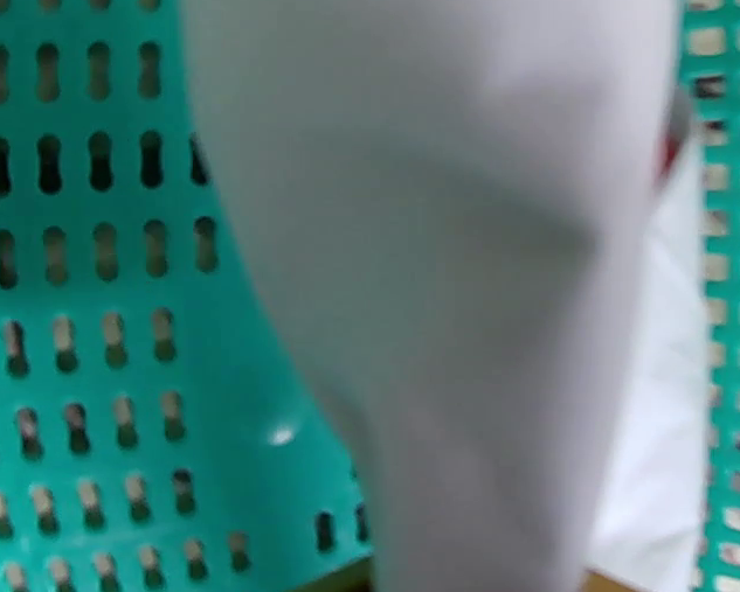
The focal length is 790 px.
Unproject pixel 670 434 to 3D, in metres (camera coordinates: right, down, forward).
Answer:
(0.063, 0.031, 0.156)

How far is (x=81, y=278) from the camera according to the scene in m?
0.13

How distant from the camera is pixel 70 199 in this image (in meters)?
0.12

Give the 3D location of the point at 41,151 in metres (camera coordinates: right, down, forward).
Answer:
(-0.055, -0.022, 0.120)

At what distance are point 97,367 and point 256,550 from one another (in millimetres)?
48

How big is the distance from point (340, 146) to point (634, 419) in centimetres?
12.5

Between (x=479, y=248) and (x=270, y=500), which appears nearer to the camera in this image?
(x=479, y=248)

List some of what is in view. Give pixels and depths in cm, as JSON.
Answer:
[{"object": "teal basket", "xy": [7, 85], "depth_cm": 11.5}]

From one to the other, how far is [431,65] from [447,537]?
0.090 feet

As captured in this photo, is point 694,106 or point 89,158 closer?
point 89,158

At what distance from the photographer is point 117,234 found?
0.13m

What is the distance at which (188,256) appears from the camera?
0.13 metres

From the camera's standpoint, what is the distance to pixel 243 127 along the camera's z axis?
0.151 feet

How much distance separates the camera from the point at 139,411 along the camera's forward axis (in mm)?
134

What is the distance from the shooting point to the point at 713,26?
15.3 centimetres

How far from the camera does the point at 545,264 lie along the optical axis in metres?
0.04

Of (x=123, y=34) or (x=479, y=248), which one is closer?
(x=479, y=248)

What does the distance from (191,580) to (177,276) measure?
60 millimetres
